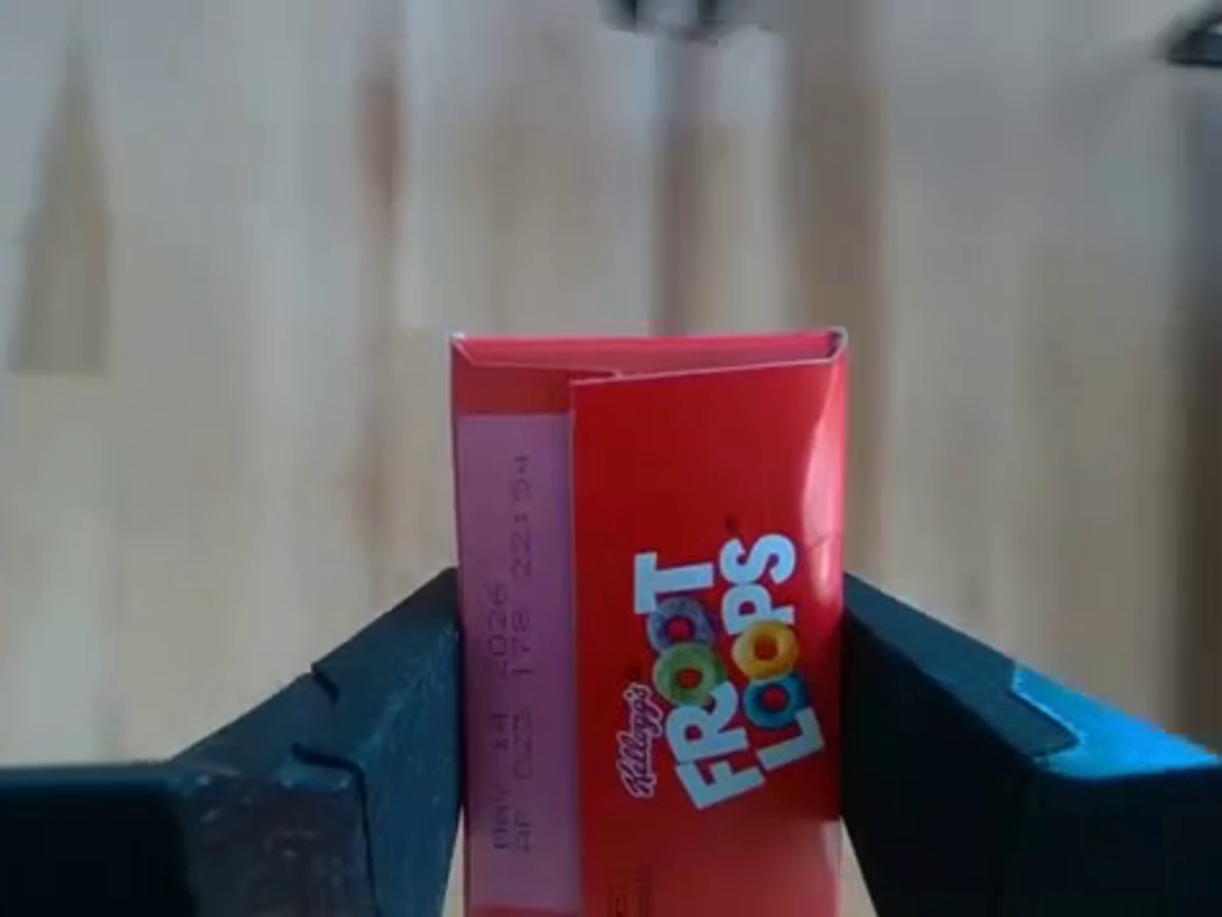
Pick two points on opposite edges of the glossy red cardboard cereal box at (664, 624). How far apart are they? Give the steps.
Physical size ≈ 4.0 cm
Edges: (464, 624), (838, 624)
Size in the image = 838 - 464 = 374 px
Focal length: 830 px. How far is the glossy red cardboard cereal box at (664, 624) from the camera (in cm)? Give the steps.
Distance = focal length · physical size / size in the image = 830 · 4.0 / 374 = 8.9 cm
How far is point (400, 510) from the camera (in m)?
0.28
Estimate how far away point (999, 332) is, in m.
0.30
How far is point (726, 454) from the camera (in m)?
0.08
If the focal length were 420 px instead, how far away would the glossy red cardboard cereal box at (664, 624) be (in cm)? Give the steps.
Distance = focal length · physical size / size in the image = 420 · 4.0 / 374 = 4.5 cm
